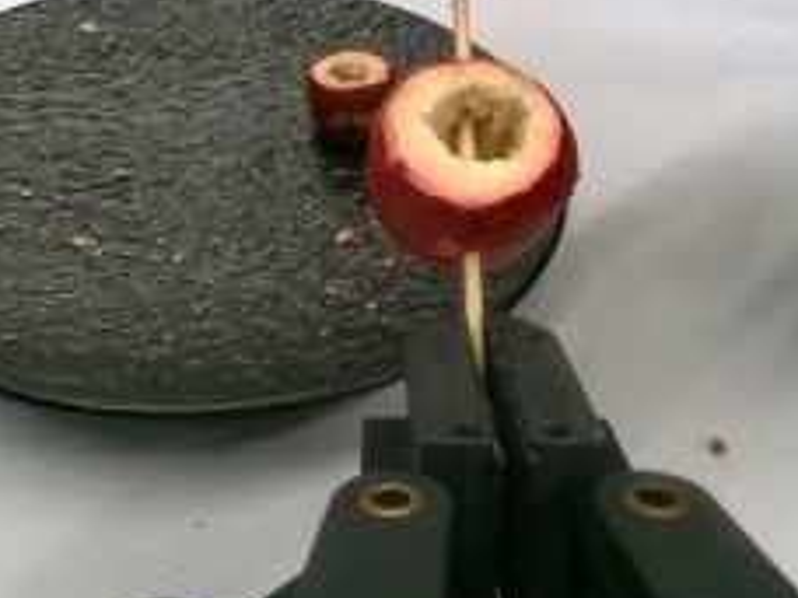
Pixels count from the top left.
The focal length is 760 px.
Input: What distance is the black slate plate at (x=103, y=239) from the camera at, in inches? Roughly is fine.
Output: 8 inches
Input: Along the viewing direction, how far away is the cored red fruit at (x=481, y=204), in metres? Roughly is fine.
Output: 0.09 metres
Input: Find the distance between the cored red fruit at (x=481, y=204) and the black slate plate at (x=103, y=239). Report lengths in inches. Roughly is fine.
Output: 6 inches
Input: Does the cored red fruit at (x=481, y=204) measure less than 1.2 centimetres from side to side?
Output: no
